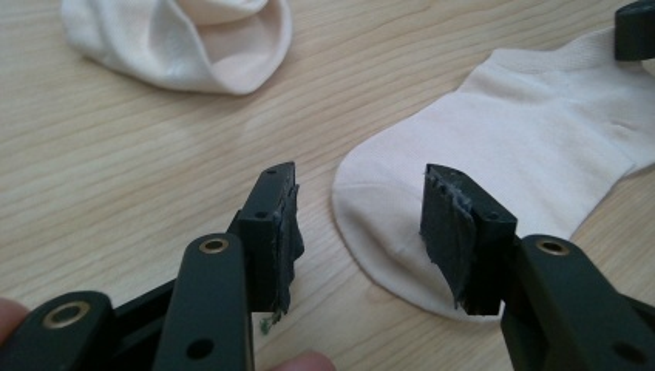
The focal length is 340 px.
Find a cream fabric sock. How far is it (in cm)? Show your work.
Position in the image: (543, 127)
Edges: (439, 99), (569, 236)
Size in the image = sqrt((569 - 439)^2 + (236 - 99)^2) = 189 px
True size: about 8.3 cm
Depth = focal length * true size / size in the image = 340 * 8.3 / 189 = 14.9 cm
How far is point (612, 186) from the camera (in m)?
0.147
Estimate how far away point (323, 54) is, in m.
0.181
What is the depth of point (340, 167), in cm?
14.1
